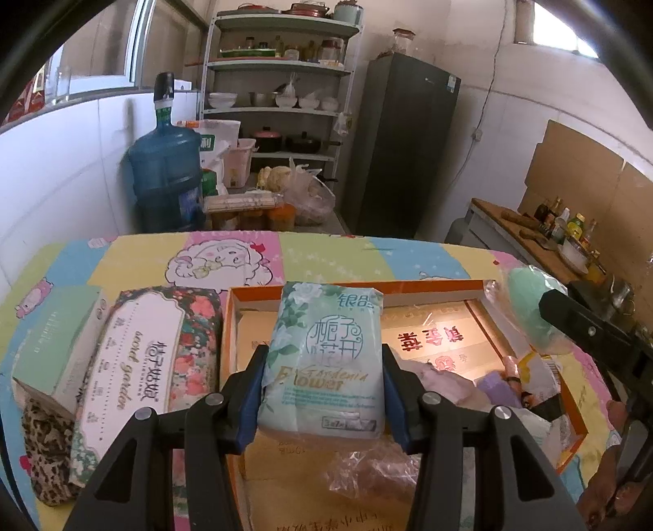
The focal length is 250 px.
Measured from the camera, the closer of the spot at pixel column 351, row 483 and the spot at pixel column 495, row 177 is the spot at pixel column 351, row 483.
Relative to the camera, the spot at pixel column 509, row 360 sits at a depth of 18.7 centimeters.
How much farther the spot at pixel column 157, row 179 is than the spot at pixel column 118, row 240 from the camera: 35.2 centimeters.
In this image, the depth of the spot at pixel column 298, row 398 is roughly 8.9 centimeters.
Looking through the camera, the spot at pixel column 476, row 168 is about 143.2 centimeters away.
